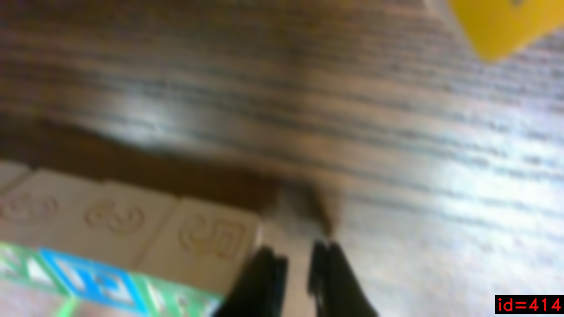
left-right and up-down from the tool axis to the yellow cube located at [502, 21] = 4 cm right, then 7 cm up
